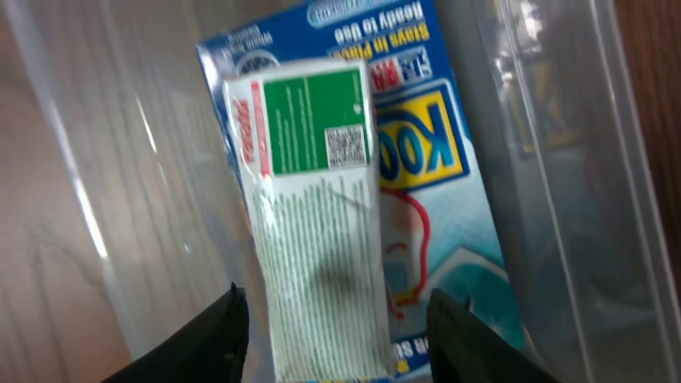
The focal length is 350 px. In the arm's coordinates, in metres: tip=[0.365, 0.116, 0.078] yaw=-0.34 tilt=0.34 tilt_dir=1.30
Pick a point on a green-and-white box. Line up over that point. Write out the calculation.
Green-and-white box: at (314, 214)
Where the gripper would land: (339, 280)
Error right in the image ~ -0.010 m
Error up in the image ~ 0.024 m
Image right, in the arm's axes = (cos(yaw), sin(yaw)) = (cos(-0.34), sin(-0.34)) = (0.943, -0.333)
Image up, in the arm's axes = (-sin(yaw), cos(yaw)) = (0.333, 0.943)
Move = error right * image right + error up * image up = -0.010 * (0.943, -0.333) + 0.024 * (0.333, 0.943) = (-0.001, 0.026) m
New position = tip + move = (0.365, 0.116) + (-0.001, 0.026) = (0.364, 0.142) m
Length of the move = sqrt((-0.001)**2 + 0.026**2) = 0.026 m
Lined up already (within 0.02 m)? 0.026 >= 0.02, so no
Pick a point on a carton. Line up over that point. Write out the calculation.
Carton: at (436, 139)
Where the gripper would land: (339, 280)
Error right in the image ~ 0.039 m
Error up in the image ~ 0.052 m
Image right, in the arm's axes = (cos(yaw), sin(yaw)) = (cos(-0.34), sin(-0.34)) = (0.943, -0.333)
Image up, in the arm's axes = (-sin(yaw), cos(yaw)) = (0.333, 0.943)
Move = error right * image right + error up * image up = 0.039 * (0.943, -0.333) + 0.052 * (0.333, 0.943) = (0.054, 0.036) m
New position = tip + move = (0.365, 0.116) + (0.054, 0.036) = (0.419, 0.152) m
Length of the move = sqrt(0.054**2 + 0.036**2) = 0.065 m
Lined up already (within 0.02 m)? 0.065 >= 0.02, so no
